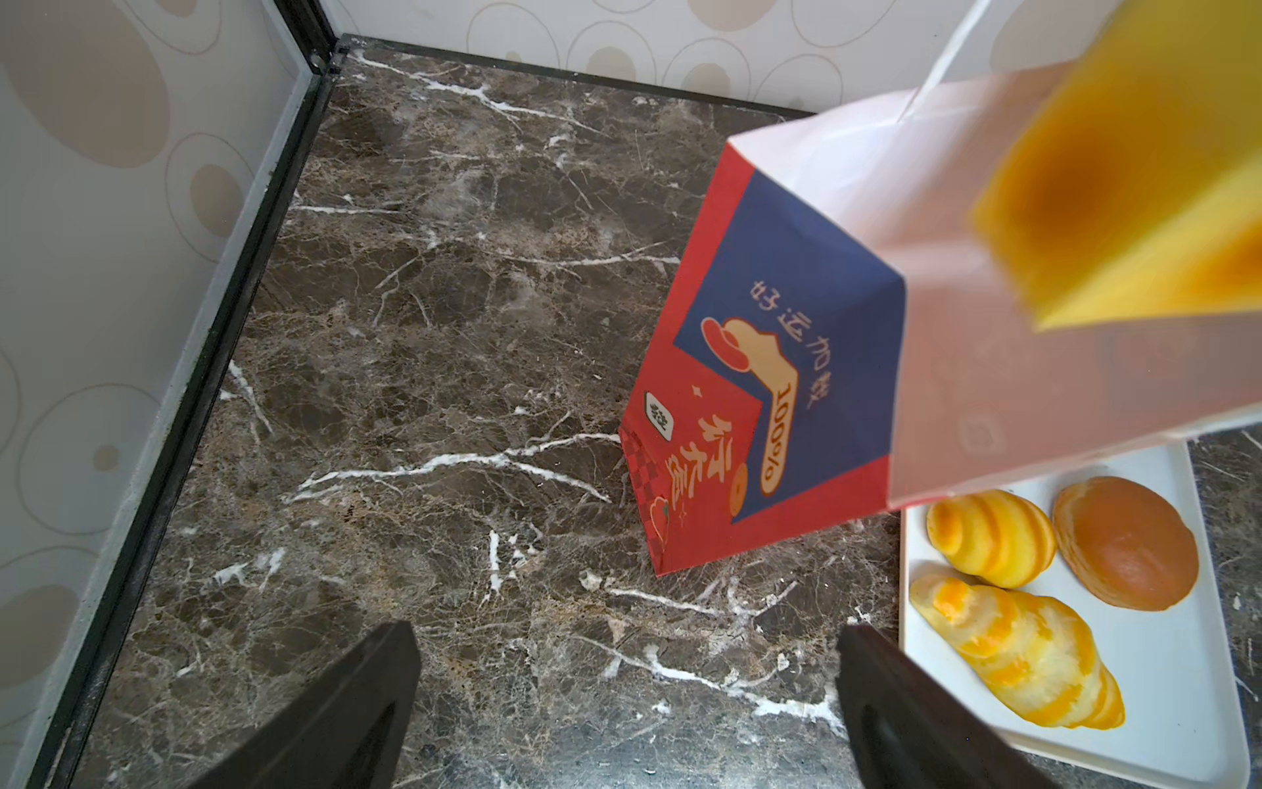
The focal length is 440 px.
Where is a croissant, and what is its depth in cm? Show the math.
Pixel: (1023, 639)
Endpoints: (985, 683), (1068, 607)
Size in pixels = √((1068 − 985)² + (683 − 607)²) = 113 px
Physical size ≈ 8.2 cm
Depth = focal length × physical size / size in pixels = 440 × 8.2 / 113 = 31.9 cm
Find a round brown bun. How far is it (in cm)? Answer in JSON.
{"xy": [1124, 538], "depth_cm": 34.2}
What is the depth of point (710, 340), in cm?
15.4
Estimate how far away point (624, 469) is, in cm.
35.2
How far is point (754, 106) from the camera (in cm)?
50.1
